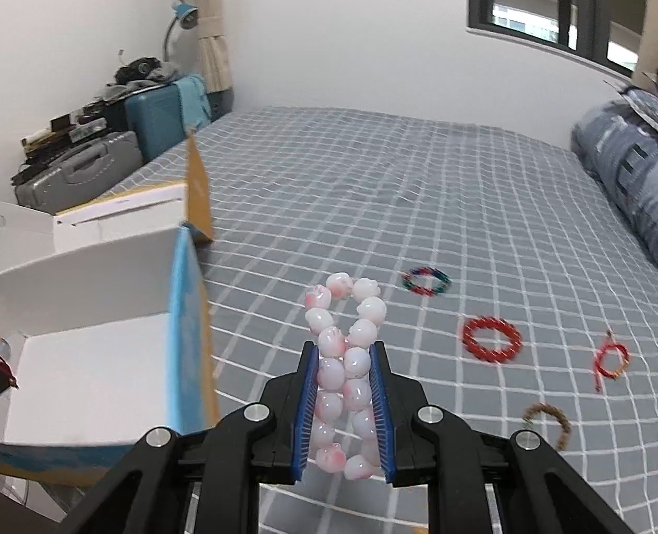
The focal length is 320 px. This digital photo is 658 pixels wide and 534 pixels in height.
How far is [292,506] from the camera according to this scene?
208 millimetres

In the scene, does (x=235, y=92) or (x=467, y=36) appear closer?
(x=467, y=36)

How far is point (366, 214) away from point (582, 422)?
1.664ft

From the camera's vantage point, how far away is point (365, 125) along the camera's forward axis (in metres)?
1.041

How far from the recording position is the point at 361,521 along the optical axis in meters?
0.195

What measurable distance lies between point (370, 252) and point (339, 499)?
1.208 feet

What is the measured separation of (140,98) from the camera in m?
0.868

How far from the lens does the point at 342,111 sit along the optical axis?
1.133 metres

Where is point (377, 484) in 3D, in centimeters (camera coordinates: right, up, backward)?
(3.8, -18.2, -22.2)

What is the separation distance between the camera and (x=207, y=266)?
47.1 cm

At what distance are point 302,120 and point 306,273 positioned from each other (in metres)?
0.846

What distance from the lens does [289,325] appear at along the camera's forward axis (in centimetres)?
37.2

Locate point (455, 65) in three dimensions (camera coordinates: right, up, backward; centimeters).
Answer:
(44.6, 73.4, -93.0)

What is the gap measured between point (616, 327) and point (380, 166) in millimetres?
685

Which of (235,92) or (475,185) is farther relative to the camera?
(235,92)

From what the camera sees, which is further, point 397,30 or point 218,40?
point 218,40

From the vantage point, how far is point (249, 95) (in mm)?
1244
